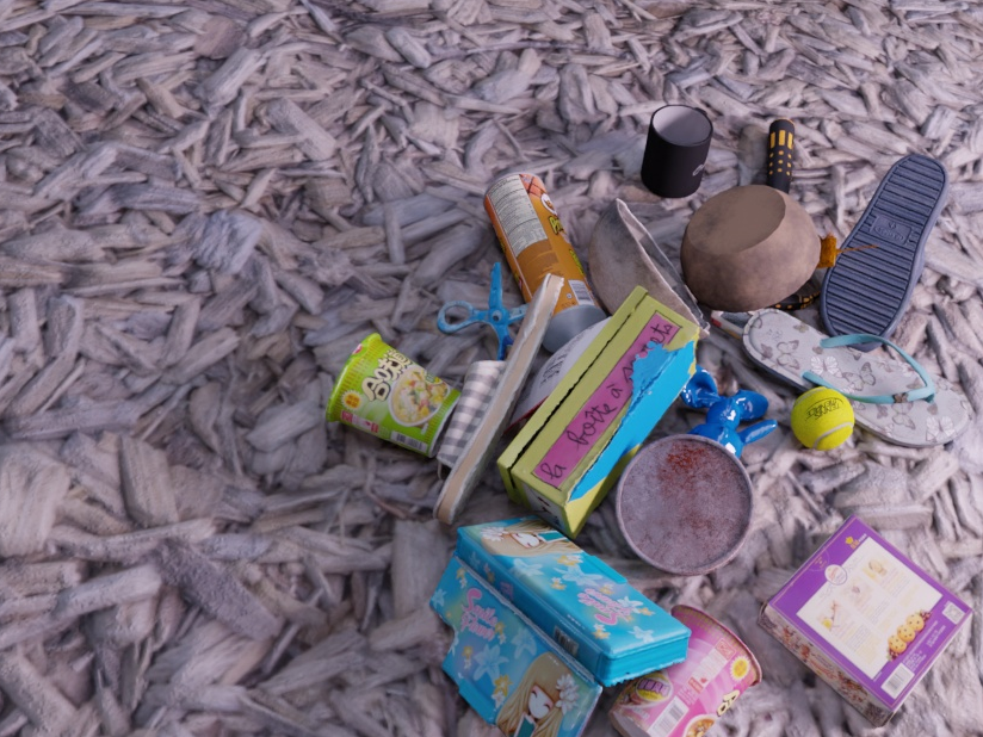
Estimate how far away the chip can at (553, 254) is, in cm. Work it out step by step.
Edges: (500, 177), (576, 335)
Real span parallel to the image plane ≈ 19.7 cm
Span in pixels = sqrt((576 - 500)^2 + (335 - 177)^2) = 175 px
Focal length ≈ 1090 px
Depth = focal length * real span / span in pixels = 1090 * 19.7 / 175 = 122.7 cm
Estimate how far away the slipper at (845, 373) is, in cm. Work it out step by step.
Edges: (750, 314), (960, 434)
Real span parallel to the image plane ≈ 26.2 cm
Span in pixels = sqrt((960 - 750)^2 + (434 - 314)^2) = 242 px
Depth = focal length * real span / span in pixels = 1090 * 26.2 / 242 = 118.0 cm
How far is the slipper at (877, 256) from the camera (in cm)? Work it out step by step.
Edges: (933, 158), (844, 335)
Real span parallel to the image plane ≈ 23.5 cm
Span in pixels = sqrt((933 - 844)^2 + (335 - 158)^2) = 198 px
Depth = focal length * real span / span in pixels = 1090 * 23.5 / 198 = 129.4 cm
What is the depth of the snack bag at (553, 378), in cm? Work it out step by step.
Edges: (596, 322), (511, 428)
Real span parallel to the image plane ≈ 13.7 cm
Span in pixels = sqrt((596 - 511)^2 + (428 - 322)^2) = 136 px
Depth = focal length * real span / span in pixels = 1090 * 13.7 / 136 = 109.8 cm
